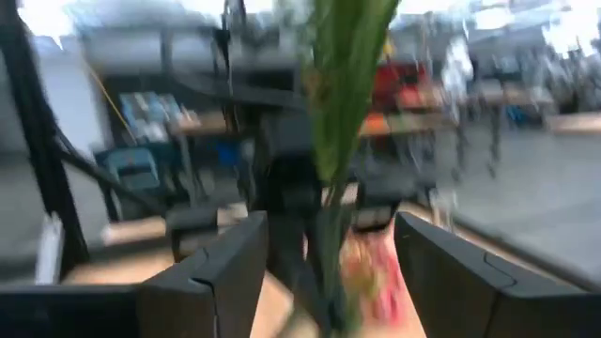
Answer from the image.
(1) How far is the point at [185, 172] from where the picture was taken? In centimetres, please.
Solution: ~268.1cm
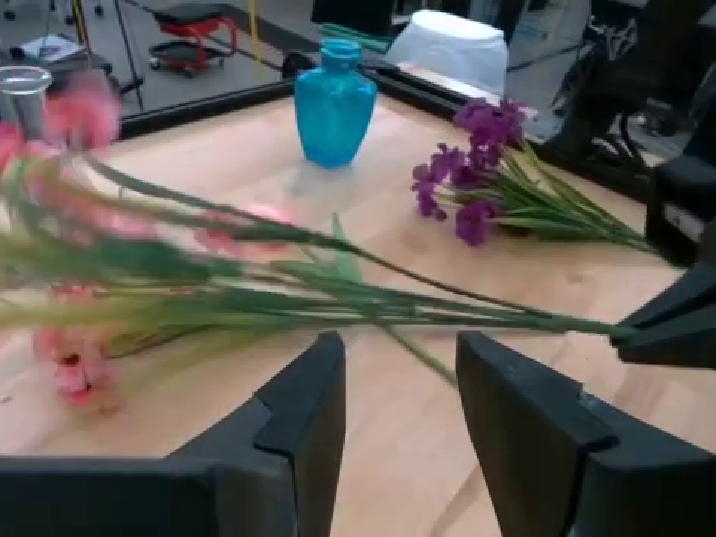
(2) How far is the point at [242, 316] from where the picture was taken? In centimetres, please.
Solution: ~34.3cm
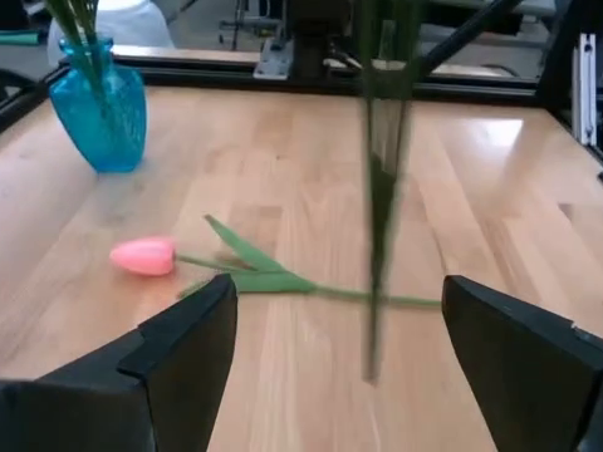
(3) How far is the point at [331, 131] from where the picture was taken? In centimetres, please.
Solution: ~52.2cm
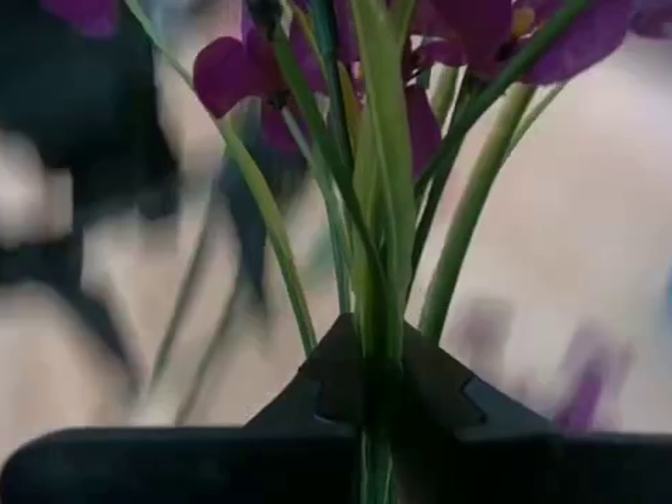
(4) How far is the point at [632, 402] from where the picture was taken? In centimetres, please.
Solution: ~26.5cm
